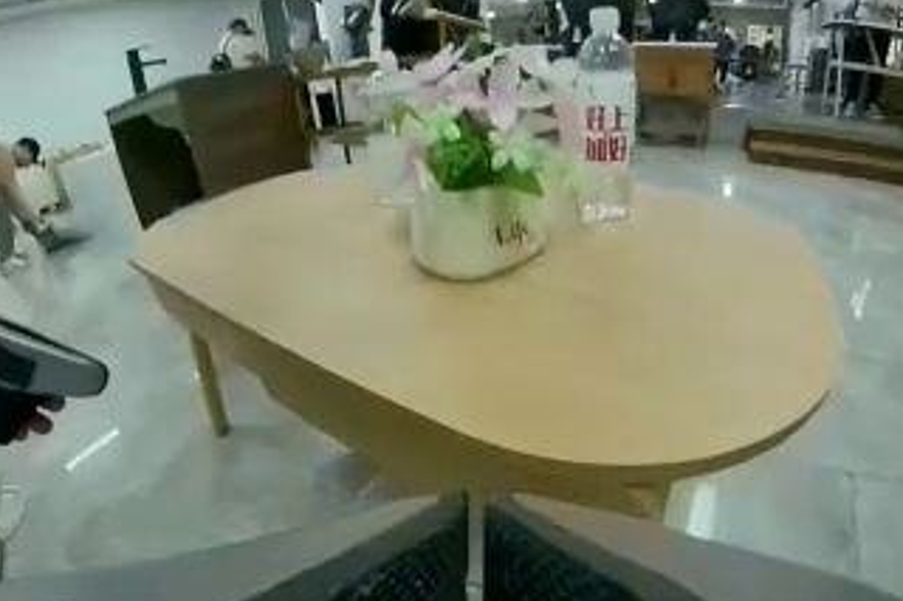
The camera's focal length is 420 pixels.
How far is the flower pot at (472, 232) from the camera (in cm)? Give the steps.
Actual span ≈ 12.2 cm
Edges: (410, 232), (546, 232)
Apparent span = 546 − 410 = 136 px
Distance = focal length × actual span ÷ apparent span = 420 × 12.2 ÷ 136 = 37.7 cm
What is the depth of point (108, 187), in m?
2.04
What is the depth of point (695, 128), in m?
2.91
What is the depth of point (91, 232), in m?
2.37
